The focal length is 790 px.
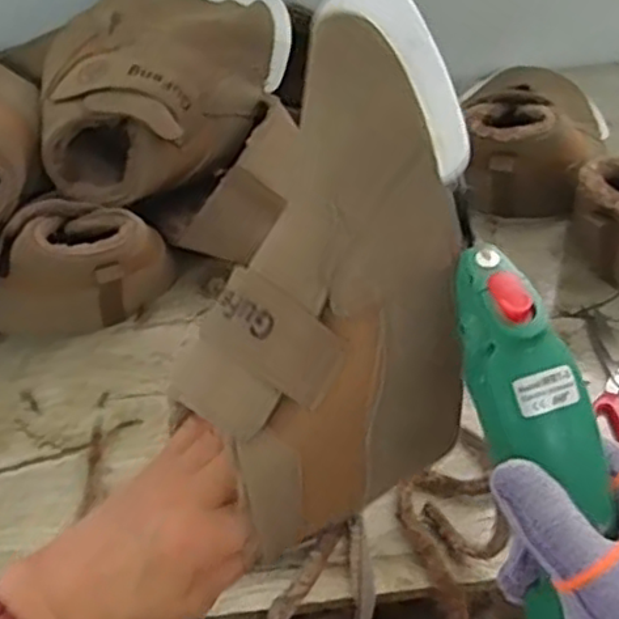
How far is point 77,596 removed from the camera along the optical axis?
0.37m

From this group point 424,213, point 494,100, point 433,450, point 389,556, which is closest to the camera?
point 424,213

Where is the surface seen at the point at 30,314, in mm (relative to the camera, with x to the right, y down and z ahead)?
(-236, 4, 689)

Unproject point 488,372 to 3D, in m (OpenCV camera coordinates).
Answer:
(0.073, 0.025, 0.316)

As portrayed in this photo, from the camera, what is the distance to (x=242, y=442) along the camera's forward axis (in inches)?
14.25

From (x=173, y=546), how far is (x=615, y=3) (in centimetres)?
80.8

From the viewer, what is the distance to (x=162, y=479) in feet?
1.26

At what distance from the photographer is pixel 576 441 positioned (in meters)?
0.31

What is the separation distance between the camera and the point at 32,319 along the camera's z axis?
2.280 ft

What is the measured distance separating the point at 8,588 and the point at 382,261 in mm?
231

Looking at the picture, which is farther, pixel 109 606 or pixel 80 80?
pixel 80 80

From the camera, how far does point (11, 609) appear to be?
1.222 ft

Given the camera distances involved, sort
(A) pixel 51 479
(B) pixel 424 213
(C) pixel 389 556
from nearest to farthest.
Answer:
(B) pixel 424 213, (C) pixel 389 556, (A) pixel 51 479

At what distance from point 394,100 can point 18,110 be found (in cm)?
46.9

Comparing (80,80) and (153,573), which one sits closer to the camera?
(153,573)

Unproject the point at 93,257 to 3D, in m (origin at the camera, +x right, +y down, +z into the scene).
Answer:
(-0.169, -0.041, 0.634)

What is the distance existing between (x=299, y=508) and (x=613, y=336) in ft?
1.36

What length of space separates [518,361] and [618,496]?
0.07 meters

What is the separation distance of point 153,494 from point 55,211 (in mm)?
362

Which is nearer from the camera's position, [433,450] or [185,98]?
[433,450]

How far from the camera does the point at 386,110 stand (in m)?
0.34

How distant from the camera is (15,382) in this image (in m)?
0.69

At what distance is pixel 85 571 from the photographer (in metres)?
0.38
